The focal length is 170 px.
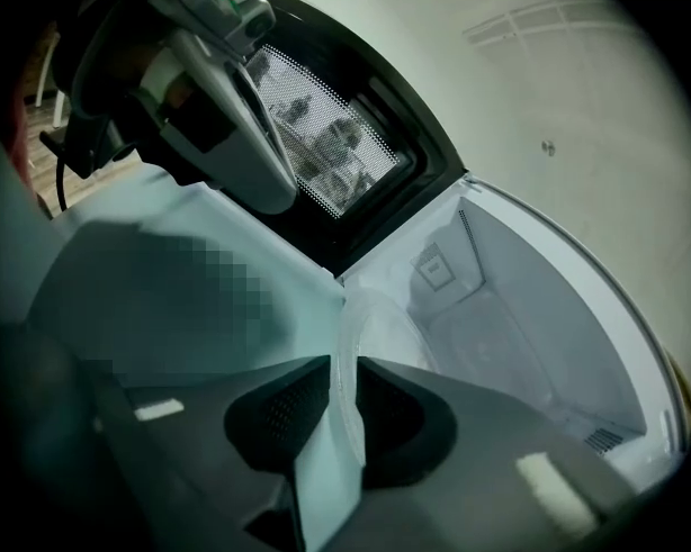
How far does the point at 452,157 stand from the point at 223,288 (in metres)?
0.284

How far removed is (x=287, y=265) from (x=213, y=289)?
10.4 centimetres

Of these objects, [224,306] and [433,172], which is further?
[433,172]

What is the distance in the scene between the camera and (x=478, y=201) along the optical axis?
0.517ft

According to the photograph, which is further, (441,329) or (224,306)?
(441,329)

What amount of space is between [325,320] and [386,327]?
0.264 ft

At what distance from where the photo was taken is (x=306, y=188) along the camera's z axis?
0.196 m

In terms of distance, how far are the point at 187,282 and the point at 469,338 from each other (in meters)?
0.468

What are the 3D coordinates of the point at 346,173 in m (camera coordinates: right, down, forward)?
(0.001, -0.126, 0.191)

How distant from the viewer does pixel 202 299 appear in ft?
0.368

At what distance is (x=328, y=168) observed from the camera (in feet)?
0.606

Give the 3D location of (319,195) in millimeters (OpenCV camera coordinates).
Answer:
(-34, -103, 204)

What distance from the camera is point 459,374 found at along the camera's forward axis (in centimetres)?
29.2

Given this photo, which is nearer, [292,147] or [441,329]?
[292,147]

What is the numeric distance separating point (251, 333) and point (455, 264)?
346 mm

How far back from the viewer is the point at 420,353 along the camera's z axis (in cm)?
24.1

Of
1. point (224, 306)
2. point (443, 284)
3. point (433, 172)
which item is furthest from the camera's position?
point (443, 284)

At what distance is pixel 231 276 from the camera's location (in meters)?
0.146

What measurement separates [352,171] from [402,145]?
2.63 inches

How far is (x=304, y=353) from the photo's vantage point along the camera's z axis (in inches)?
6.38

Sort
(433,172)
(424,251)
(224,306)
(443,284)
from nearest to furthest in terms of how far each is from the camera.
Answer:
(224,306) < (433,172) < (424,251) < (443,284)

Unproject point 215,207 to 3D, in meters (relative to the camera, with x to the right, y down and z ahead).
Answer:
(-0.158, -0.084, 0.170)

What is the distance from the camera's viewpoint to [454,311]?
0.360 metres
